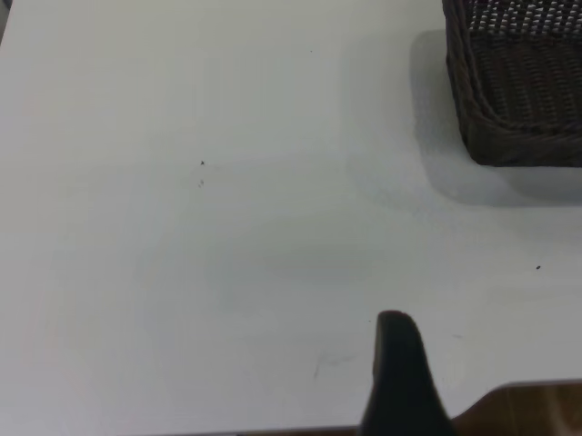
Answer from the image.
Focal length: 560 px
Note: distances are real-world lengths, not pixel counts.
| Euclidean the point at 369,148–the point at 166,329 | 9.4 inches |
| range to the point at 487,364 | 16.5 inches |
| the point at 166,329 depth estimate | 17.1 inches |
| the point at 124,401 depth estimate | 16.1 inches |
| the point at 45,263 z-depth | 18.2 inches |
| the point at 211,73 depth | 21.7 inches |
| more distant of the point at 369,148 / the point at 536,414 | The point at 369,148 |
